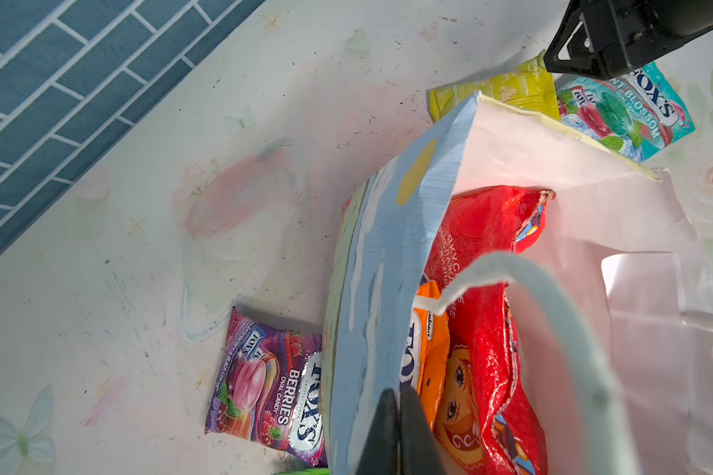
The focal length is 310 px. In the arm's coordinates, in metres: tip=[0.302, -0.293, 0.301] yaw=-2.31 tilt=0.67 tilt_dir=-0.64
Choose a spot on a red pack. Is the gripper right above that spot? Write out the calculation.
Red pack: at (488, 431)
Where the gripper would land: (413, 316)
Gap right in the picture ~ 0.046 m
Gap up in the picture ~ -0.045 m
Picture right, in the arm's axes = (cos(yaw), sin(yaw)) = (cos(-2.31), sin(-2.31)) = (-0.674, -0.739)
Picture up, in the arm's axes = (-sin(yaw), cos(yaw)) = (0.739, -0.674)
Move = gap right * picture right + gap up * picture up = 0.046 * (-0.674, -0.739) + (-0.045) * (0.739, -0.674) = (-0.064, -0.004) m
New position = tip + move = (0.302, -0.293) + (-0.064, -0.004) = (0.238, -0.297) m
Distance to move = sqrt((-0.064)**2 + (-0.004)**2) = 0.064 m
Lined up (within 0.02 m)? 0.064 >= 0.02, so no
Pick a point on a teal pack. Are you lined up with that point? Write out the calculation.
Teal pack: at (628, 111)
Where the gripper would land: (413, 316)
Gap right in the picture ~ 0.250 m
Gap up in the picture ~ 0.214 m
Picture right, in the arm's axes = (cos(yaw), sin(yaw)) = (cos(-2.31), sin(-2.31)) = (-0.674, -0.739)
Picture up, in the arm's axes = (-sin(yaw), cos(yaw)) = (0.739, -0.674)
Move = gap right * picture right + gap up * picture up = 0.250 * (-0.674, -0.739) + 0.214 * (0.739, -0.674) = (-0.010, -0.329) m
New position = tip + move = (0.302, -0.293) + (-0.010, -0.329) = (0.292, -0.622) m
Distance to move = sqrt((-0.010)**2 + (-0.329)**2) = 0.329 m
Lined up (within 0.02 m)? 0.329 >= 0.02, so no
